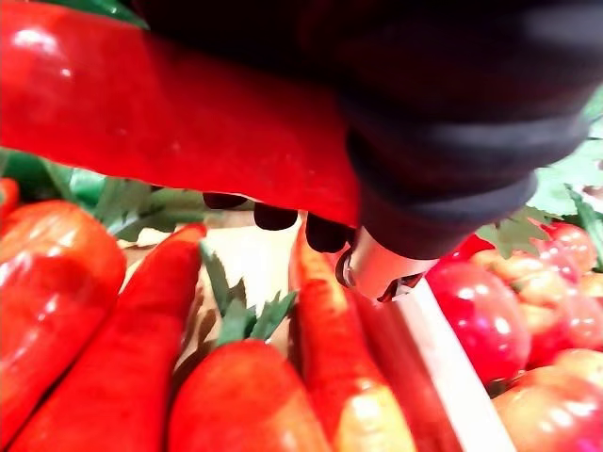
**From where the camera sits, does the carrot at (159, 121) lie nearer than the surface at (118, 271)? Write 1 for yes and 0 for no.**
1

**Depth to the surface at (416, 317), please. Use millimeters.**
About 134 millimeters

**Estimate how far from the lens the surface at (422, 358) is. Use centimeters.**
About 12.4 centimeters

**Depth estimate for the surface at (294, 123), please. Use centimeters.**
About 7.3 centimeters

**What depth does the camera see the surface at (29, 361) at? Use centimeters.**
About 8.3 centimeters

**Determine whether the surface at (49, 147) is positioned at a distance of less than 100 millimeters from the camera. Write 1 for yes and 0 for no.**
1

